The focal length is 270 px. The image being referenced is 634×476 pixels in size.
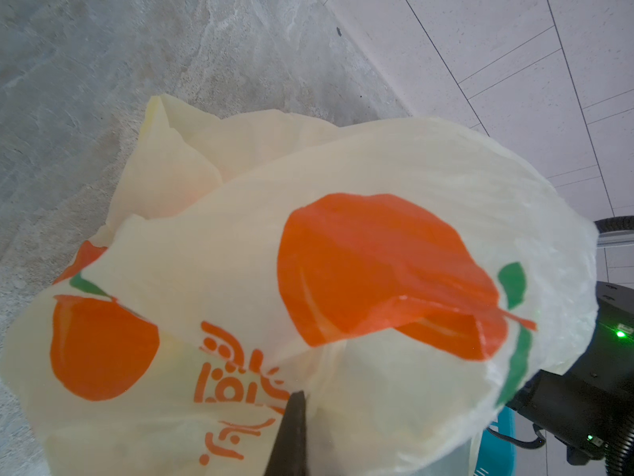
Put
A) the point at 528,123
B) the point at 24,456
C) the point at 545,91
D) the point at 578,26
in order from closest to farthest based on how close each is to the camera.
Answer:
the point at 24,456
the point at 578,26
the point at 545,91
the point at 528,123

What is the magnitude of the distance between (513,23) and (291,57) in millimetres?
320

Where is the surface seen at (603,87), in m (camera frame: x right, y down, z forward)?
(0.439, -0.215, 0.441)

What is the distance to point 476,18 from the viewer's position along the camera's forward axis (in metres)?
0.395

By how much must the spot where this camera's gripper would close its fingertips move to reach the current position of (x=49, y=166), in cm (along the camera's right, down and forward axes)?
(-17.3, -9.9, 7.7)

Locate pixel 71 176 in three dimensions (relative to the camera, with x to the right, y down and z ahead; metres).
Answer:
(-0.170, -0.040, 0.175)

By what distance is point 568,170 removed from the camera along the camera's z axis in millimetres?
581

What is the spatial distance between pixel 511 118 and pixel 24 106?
25.87 inches

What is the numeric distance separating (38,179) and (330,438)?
0.225 metres

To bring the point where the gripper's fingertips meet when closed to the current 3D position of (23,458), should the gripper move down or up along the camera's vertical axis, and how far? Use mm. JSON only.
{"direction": "down", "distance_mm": 67}

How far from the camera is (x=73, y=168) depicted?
0.177m

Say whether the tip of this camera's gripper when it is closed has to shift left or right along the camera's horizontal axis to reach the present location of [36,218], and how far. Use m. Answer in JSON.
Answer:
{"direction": "left", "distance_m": 0.175}

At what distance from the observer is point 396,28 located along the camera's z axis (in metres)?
0.420

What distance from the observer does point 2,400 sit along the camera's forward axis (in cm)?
14.0

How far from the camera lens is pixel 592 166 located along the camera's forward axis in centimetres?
56.1

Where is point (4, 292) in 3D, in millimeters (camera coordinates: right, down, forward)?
(-188, 30, 147)

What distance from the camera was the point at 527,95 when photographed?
470mm

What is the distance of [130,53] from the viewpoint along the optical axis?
0.689ft

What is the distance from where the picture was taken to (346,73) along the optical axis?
391 mm

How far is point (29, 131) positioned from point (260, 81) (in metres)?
0.200

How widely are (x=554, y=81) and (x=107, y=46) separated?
1.946 ft

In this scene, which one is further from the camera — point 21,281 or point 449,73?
point 449,73

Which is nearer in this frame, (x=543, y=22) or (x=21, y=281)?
(x=21, y=281)

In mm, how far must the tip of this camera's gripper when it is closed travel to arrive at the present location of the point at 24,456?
187

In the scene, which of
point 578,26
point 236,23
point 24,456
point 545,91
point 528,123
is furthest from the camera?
point 528,123

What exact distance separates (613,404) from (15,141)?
470mm
